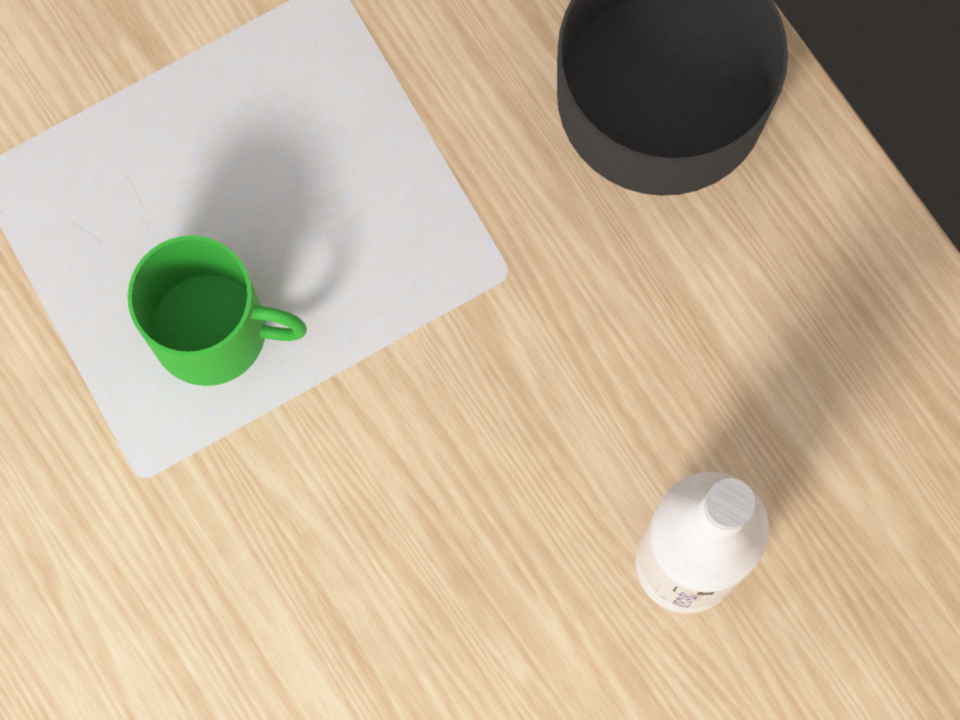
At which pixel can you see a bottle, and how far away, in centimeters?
(701,542), 141.0 centimeters

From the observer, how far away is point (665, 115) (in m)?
1.707

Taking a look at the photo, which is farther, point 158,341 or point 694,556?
point 158,341

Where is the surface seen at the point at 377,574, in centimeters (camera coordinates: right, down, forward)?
(-7.6, 15.9, 163.7)

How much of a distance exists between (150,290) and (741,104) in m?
0.477

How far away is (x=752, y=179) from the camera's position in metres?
1.701

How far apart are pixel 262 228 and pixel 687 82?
349 mm

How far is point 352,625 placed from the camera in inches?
64.13

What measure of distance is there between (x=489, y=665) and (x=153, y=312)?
1.203ft

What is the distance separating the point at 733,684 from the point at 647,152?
411 millimetres

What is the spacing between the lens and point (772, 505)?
1647mm

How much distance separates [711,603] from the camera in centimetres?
157.9

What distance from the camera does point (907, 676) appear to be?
162.0 centimetres

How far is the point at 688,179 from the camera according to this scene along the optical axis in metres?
1.657

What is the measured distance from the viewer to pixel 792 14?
8.512ft

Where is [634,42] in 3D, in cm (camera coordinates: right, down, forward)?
(12.1, -24.8, 172.0)

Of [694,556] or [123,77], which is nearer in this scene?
[694,556]

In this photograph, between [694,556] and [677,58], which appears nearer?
[694,556]
